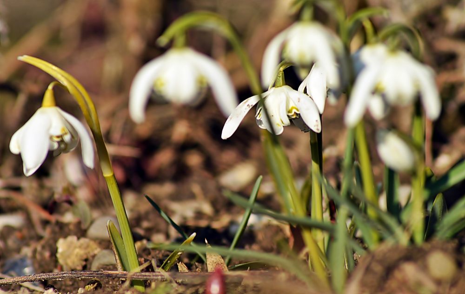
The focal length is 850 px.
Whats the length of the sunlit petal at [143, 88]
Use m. 0.022 m.
